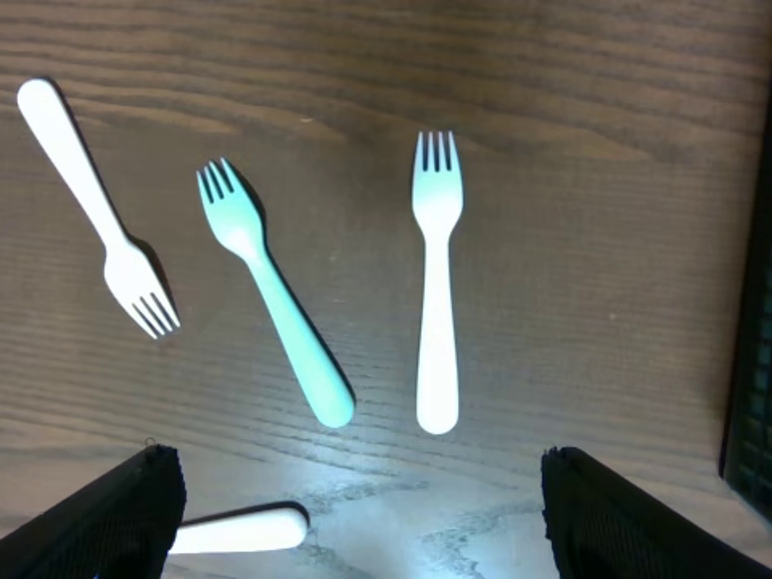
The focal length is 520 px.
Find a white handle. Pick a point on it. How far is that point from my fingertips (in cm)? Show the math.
Where the fingertips would meet: pixel (352, 475), depth ~ 9.5 cm
White handle: pixel (42, 106), depth ~ 28.9 cm
Ahead = object depth - fingertip depth = 28.9 - 9.5 = 19.4 cm
Right of the fingertips ~ -17.5 cm
Down from the fingertips ~ -13.6 cm
Distance = sqrt(ahead**2 + right**2 + down**2) = sqrt(19.4**2 + (-17.5)**2 + (-13.6)**2) = 29.5 cm
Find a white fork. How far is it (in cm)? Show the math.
Pixel: (132, 280)
Edges: (27, 83), (162, 335)
Size in the image = sqrt((162 - 27)**2 + (335 - 83)**2) = 286 px
Physical size ~ 16.0 cm
Depth = focal length * physical size / size in the image = 520 * 16.0 / 286 = 29.1 cm
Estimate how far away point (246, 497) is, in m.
0.292
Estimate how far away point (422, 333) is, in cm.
28.0
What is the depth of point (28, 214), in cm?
29.5
